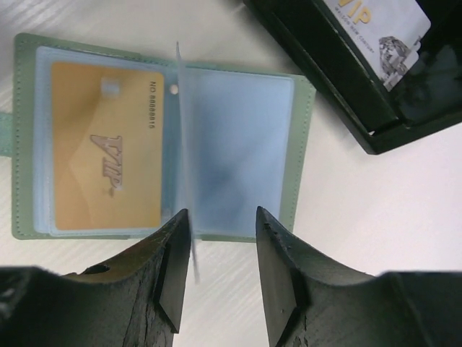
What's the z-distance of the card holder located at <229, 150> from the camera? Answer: approx. 17.1 cm
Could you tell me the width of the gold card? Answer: approx. 5.5 cm
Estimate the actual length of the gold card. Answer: approx. 8.6 cm
